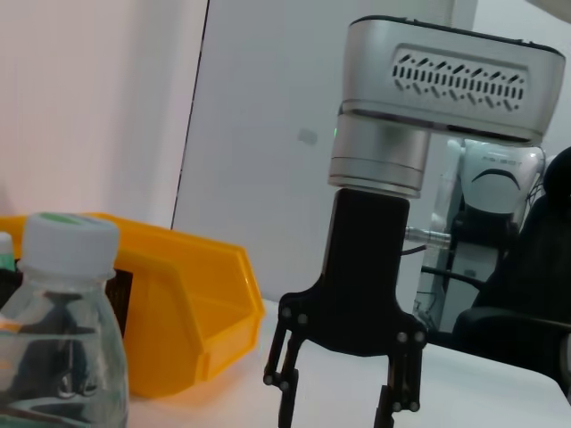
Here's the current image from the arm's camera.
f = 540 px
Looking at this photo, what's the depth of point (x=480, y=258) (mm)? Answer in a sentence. Measured from the camera, point (x=480, y=258) is 2308 mm away.
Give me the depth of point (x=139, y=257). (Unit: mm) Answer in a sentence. The z-distance from the camera to point (x=139, y=257) is 431 mm.
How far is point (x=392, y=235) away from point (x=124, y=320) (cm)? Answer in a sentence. The segment joining point (x=392, y=235) and point (x=124, y=320) has a length of 22 cm.
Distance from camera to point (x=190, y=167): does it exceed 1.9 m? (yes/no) no
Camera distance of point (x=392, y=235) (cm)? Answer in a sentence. Looking through the camera, point (x=392, y=235) is about 29 cm away.
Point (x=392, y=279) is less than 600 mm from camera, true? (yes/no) yes
